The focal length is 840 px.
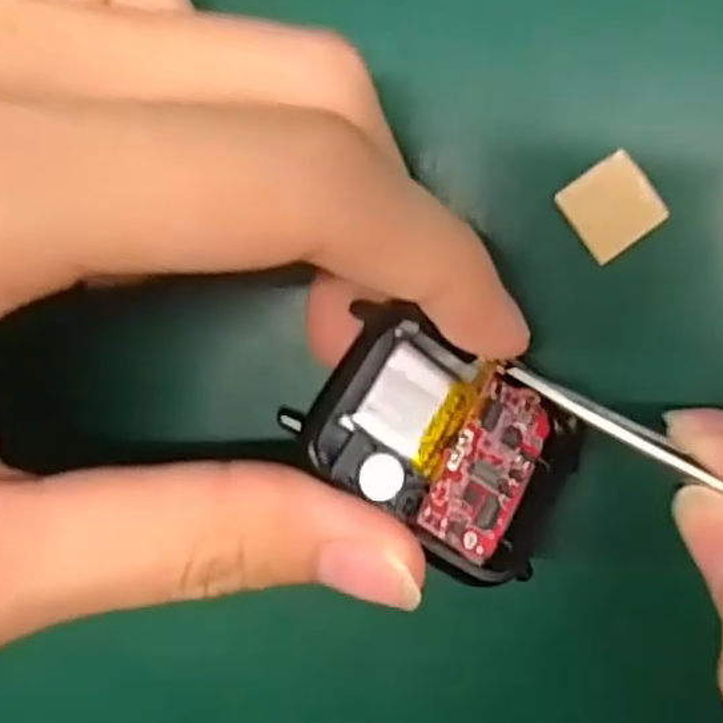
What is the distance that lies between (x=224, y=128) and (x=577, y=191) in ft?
0.234

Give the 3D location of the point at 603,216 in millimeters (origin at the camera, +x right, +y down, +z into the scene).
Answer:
(44, -27, 148)

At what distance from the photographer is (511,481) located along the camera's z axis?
0.470 feet

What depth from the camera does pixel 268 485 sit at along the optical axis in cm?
12.6

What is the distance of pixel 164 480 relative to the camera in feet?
0.413

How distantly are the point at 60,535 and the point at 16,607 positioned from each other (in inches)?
0.42

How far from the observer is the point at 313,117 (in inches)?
4.22

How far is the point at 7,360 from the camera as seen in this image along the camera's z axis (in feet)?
0.503

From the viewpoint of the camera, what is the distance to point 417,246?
116 mm

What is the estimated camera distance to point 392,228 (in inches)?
4.44

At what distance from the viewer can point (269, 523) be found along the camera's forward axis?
0.408 ft

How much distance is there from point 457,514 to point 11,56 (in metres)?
0.090

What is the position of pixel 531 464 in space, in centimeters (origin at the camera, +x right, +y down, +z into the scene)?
(3.0, 1.8, 14.5)

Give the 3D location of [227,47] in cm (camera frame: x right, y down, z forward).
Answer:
(-1.7, -4.3, 11.7)

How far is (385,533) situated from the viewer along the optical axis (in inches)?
5.02
